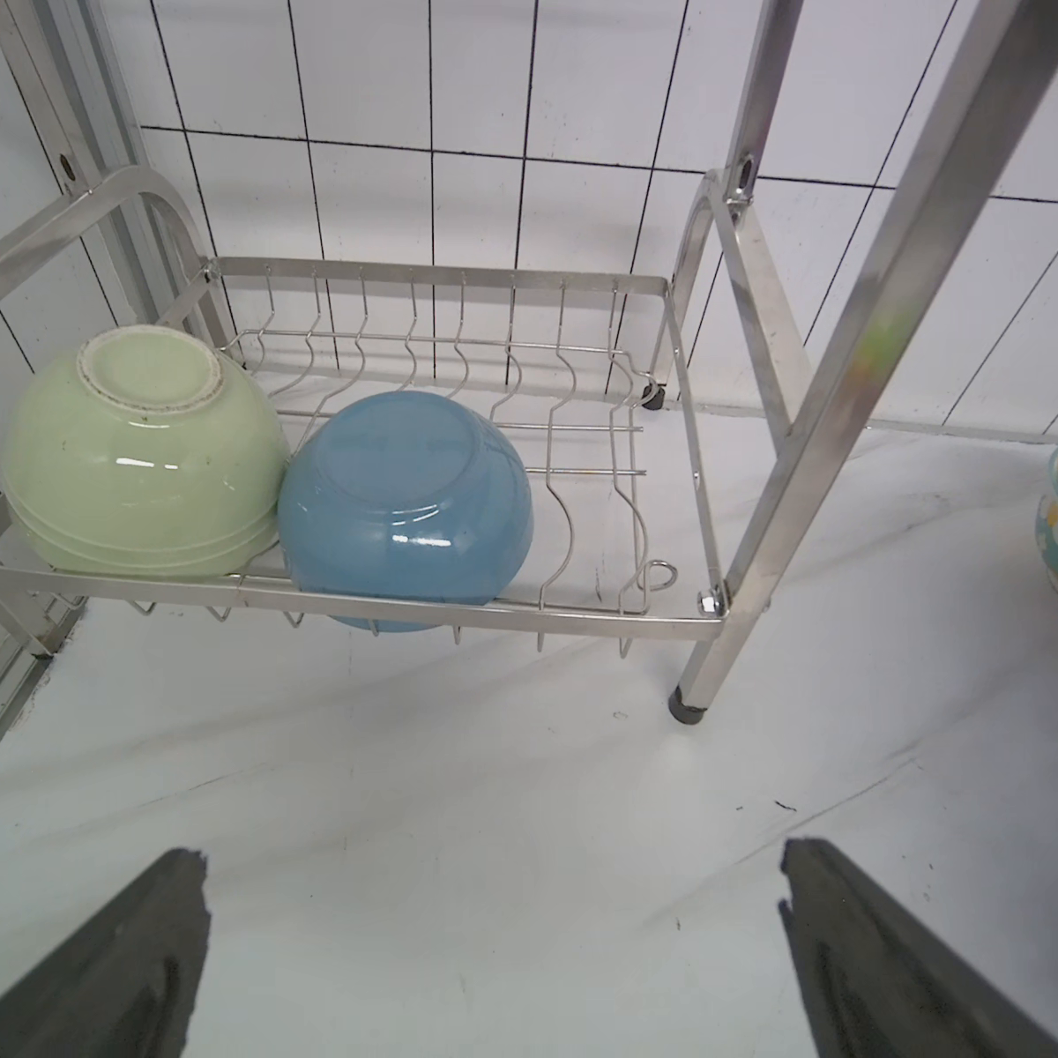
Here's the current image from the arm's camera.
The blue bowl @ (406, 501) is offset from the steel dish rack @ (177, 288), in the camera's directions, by 154 mm to the right, 128 mm down and 147 mm back.
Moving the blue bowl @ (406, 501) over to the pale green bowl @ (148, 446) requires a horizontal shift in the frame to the left.
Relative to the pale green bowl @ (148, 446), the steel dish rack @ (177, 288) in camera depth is farther.
